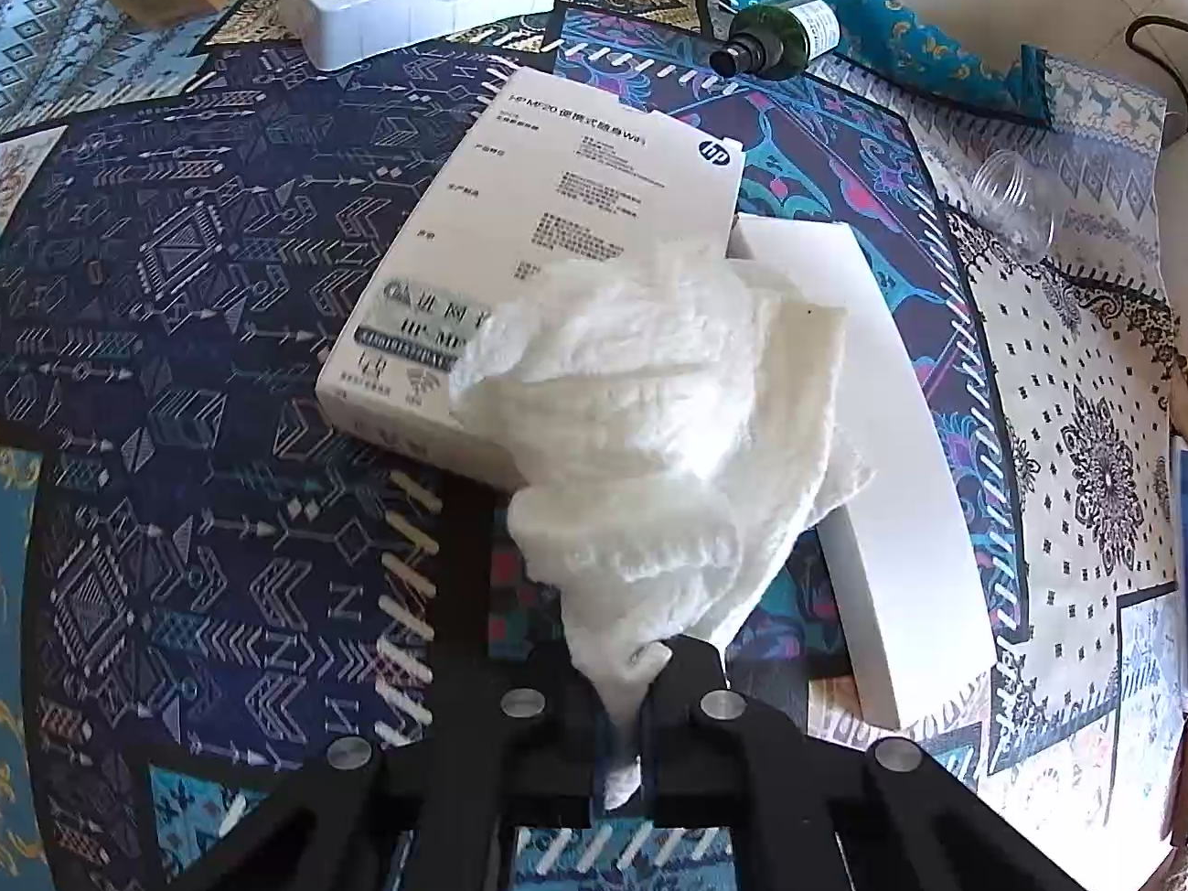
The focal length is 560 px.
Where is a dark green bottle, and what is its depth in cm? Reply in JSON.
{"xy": [775, 33], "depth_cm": 18.5}
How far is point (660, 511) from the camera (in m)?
0.088
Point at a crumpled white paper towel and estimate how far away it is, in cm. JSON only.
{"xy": [651, 432], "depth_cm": 8.7}
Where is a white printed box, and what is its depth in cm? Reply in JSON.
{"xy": [552, 229], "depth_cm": 11.7}
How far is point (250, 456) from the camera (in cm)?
11.3
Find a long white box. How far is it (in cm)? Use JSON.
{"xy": [889, 449], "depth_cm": 14.5}
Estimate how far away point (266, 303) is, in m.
0.124
